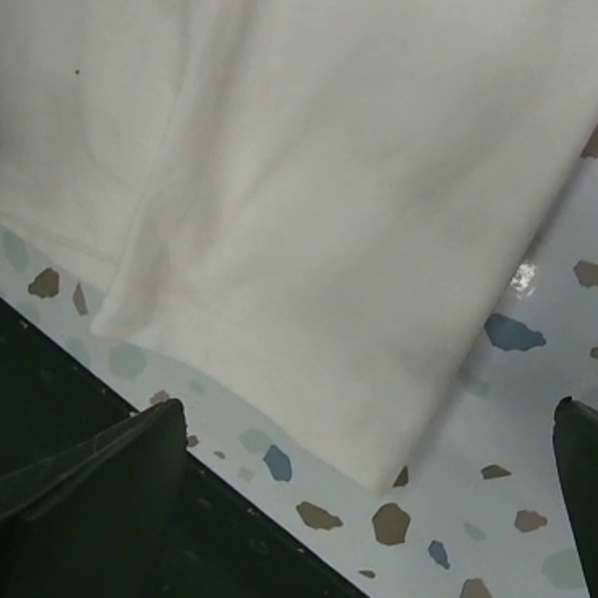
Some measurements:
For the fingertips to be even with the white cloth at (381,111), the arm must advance 0.10m.
